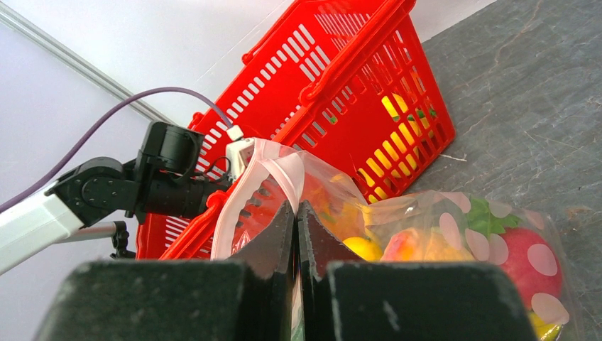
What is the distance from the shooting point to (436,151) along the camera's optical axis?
1.425 ft

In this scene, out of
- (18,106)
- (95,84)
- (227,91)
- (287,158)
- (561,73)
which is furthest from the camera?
(95,84)

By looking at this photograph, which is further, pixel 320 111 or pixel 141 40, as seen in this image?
pixel 141 40

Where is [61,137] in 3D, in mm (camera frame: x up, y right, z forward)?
(89, -622, 794)

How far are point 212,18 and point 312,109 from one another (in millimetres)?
549

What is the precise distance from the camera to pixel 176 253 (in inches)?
12.36

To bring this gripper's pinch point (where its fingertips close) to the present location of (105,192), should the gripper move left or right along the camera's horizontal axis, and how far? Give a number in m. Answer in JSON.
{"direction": "left", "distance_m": 0.214}

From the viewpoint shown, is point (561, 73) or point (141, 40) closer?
point (561, 73)

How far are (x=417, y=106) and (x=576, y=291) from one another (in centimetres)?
23.8

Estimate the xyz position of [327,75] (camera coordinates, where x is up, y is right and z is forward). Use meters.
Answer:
(0.091, 0.027, 0.292)

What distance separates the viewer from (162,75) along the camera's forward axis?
87.3 centimetres

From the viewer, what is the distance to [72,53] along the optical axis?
33.50 inches

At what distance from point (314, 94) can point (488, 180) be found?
25.5 centimetres

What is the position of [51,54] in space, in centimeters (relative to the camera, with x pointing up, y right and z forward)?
(32.2, -68.0, 83.3)

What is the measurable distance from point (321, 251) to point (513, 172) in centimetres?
37.8

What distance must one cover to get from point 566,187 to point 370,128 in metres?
0.214

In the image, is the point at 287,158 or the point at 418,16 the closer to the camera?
the point at 287,158

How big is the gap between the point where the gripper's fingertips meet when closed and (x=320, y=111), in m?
0.181

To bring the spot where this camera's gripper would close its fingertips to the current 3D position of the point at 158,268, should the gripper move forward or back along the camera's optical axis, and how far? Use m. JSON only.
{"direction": "back", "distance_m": 0.116}

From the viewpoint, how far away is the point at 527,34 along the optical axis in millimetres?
462

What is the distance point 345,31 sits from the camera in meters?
0.485

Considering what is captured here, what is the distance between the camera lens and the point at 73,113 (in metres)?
0.832

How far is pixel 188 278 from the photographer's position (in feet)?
0.108

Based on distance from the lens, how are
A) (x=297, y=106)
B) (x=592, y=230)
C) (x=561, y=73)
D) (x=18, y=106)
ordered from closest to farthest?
(x=592, y=230), (x=561, y=73), (x=297, y=106), (x=18, y=106)

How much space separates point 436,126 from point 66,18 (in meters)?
0.918

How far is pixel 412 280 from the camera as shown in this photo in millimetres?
33

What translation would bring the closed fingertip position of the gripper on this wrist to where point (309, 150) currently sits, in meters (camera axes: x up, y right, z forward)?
(0.040, 0.013, 0.189)
